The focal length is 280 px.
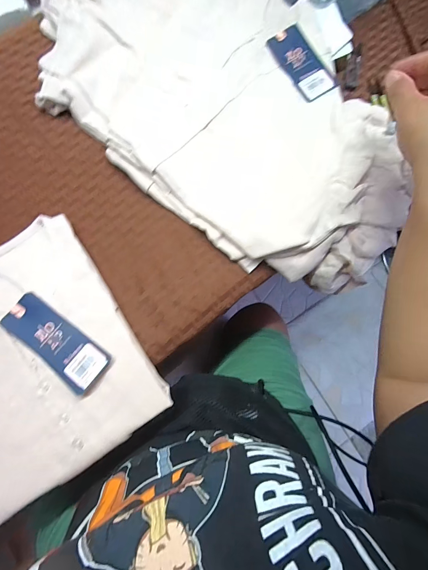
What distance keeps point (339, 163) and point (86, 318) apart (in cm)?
33.4

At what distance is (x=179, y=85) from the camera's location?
37.0 cm

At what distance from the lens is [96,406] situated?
289mm

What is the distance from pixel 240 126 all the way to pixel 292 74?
112 millimetres

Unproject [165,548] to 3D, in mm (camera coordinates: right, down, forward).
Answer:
(-31, 168, 179)

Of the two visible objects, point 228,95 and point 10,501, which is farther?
point 228,95

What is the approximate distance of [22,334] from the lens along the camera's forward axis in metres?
0.30

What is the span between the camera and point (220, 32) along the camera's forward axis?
0.38 meters

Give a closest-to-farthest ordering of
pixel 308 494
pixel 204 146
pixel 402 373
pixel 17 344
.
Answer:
pixel 308 494, pixel 402 373, pixel 17 344, pixel 204 146

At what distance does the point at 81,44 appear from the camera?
377mm

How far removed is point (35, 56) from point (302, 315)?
0.97 m

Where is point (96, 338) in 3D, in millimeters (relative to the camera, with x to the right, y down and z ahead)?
(-125, 57, 299)

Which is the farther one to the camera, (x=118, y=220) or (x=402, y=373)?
(x=118, y=220)

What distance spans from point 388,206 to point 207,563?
15.00 inches

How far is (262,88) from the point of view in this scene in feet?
1.24

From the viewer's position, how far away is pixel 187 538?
0.18 m

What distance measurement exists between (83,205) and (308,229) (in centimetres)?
28.5

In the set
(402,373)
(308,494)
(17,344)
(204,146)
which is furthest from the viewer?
(204,146)

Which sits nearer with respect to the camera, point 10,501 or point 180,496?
point 180,496

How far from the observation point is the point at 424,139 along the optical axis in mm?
235

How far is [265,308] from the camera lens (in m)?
0.63

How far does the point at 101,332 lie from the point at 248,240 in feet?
0.64

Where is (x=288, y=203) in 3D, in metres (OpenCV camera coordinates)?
(0.089, -0.097, 0.337)
